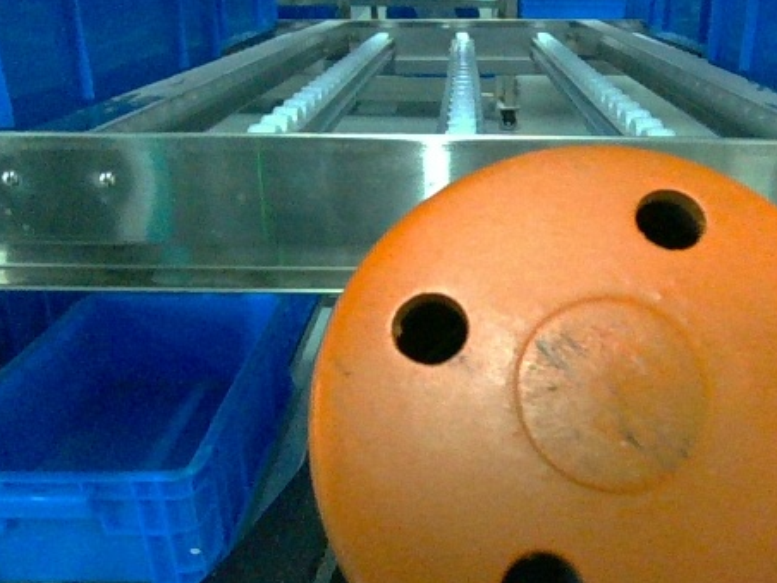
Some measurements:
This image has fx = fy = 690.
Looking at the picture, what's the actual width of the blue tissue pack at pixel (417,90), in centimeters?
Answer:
Not in the image.
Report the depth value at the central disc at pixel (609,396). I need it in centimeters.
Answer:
7.0 cm.
